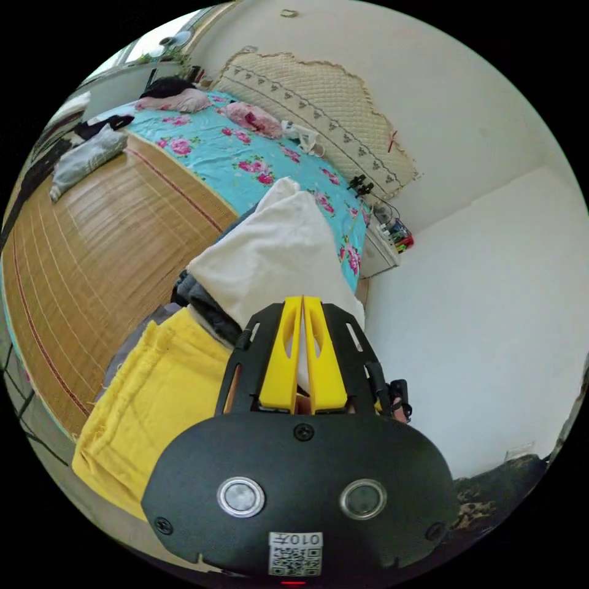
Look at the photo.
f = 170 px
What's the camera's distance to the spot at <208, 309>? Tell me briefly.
Maybe 7.2 inches.
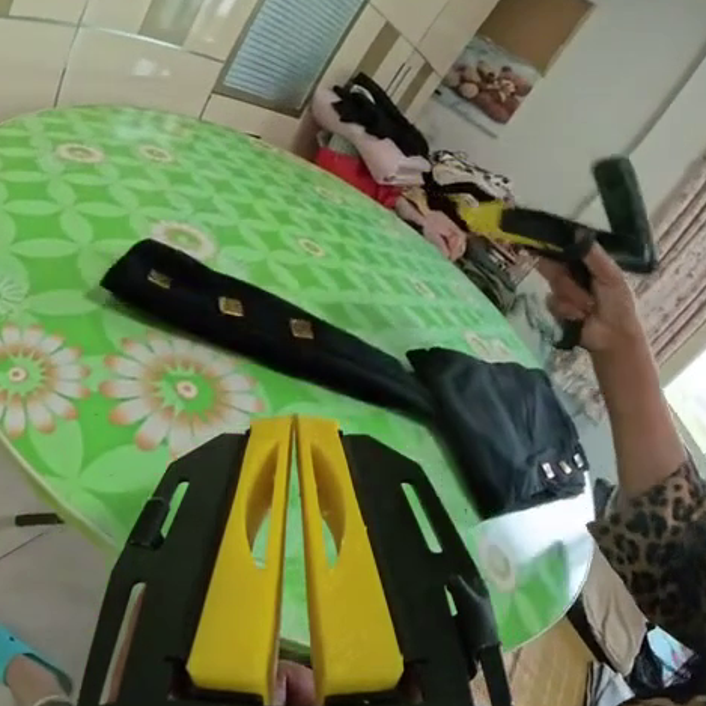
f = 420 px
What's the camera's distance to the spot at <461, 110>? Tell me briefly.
Maybe 85.9 inches.
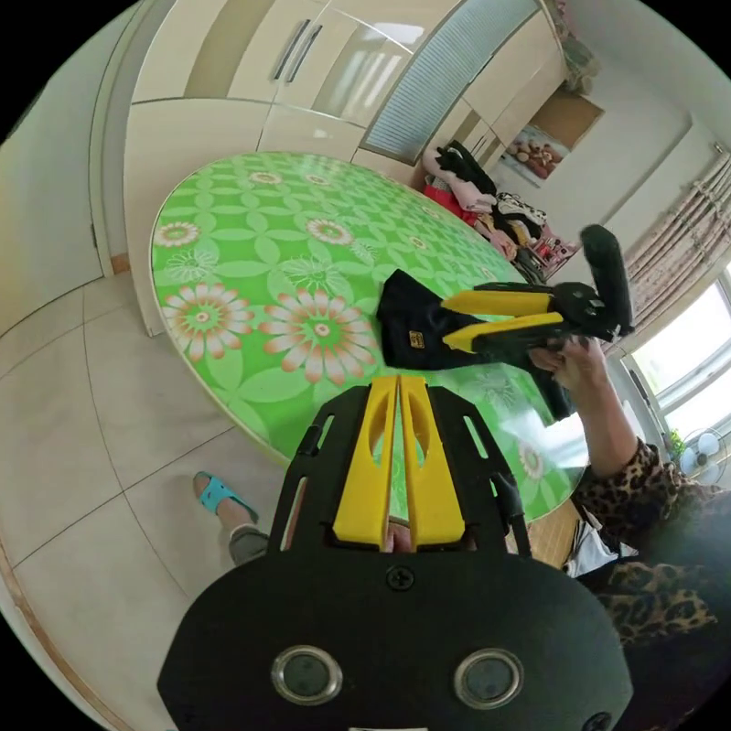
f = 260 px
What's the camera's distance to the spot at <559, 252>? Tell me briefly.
Maybe 63.1 inches.
